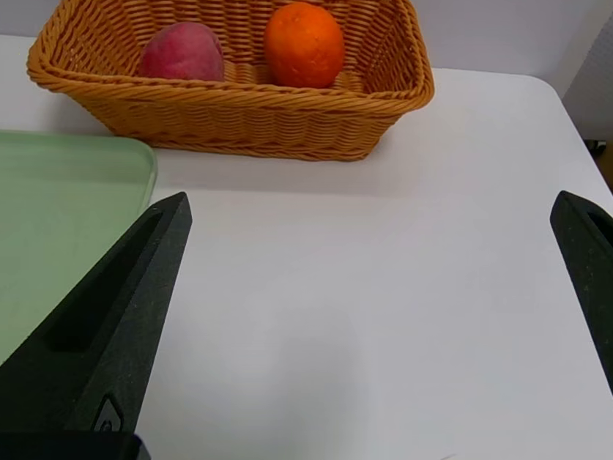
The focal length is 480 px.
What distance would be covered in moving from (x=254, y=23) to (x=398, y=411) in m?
0.380

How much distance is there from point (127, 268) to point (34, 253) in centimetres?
28.5

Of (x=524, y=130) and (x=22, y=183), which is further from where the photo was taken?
(x=524, y=130)

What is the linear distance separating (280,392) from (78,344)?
0.215 metres

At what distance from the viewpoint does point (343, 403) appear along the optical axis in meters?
0.283

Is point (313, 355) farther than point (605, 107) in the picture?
No

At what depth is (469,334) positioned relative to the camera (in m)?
0.319

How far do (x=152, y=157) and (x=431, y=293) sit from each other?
244 millimetres

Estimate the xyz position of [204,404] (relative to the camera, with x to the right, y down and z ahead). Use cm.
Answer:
(-5.8, 10.1, 27.7)

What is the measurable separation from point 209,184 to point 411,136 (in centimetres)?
19.7

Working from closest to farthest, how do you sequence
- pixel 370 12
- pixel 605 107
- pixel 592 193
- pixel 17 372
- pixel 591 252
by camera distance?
pixel 17 372 < pixel 591 252 < pixel 592 193 < pixel 370 12 < pixel 605 107

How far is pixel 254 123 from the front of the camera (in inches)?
14.57

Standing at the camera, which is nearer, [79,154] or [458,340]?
[458,340]

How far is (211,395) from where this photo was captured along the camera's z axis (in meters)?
0.281

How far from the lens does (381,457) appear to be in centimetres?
26.4

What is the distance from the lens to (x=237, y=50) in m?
0.484

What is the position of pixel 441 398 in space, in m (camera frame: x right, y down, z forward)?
(0.083, 0.103, 0.287)

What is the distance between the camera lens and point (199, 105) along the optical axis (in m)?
0.335

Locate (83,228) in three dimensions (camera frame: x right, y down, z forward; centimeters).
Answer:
(-16.1, -0.1, 35.3)

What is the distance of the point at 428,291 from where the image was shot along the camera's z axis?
0.340m

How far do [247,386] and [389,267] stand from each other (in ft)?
0.441

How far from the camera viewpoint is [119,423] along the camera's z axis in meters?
0.083

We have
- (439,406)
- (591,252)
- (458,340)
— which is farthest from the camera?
(458,340)
